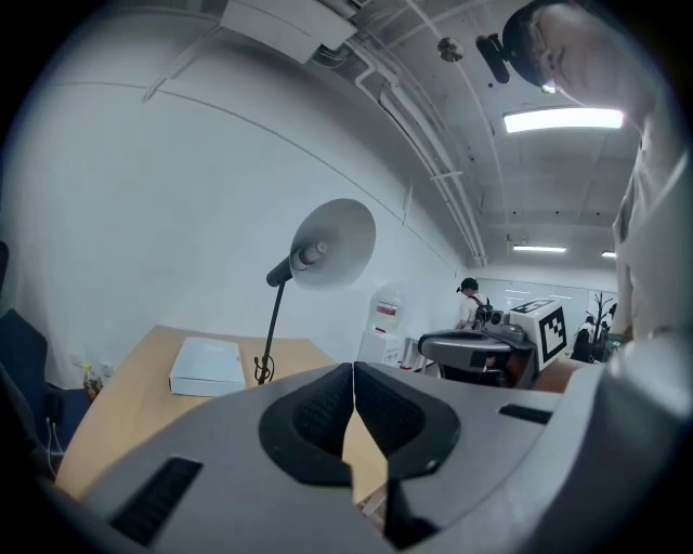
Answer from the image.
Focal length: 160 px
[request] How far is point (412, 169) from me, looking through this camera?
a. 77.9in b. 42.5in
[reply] a.
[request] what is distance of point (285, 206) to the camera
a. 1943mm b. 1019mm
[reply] b.
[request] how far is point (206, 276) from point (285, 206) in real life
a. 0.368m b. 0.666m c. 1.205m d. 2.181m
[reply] b.
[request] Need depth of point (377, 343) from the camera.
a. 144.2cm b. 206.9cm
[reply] a.
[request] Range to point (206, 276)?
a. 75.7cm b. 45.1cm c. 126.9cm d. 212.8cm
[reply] a.
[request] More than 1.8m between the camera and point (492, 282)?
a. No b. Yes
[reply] b.
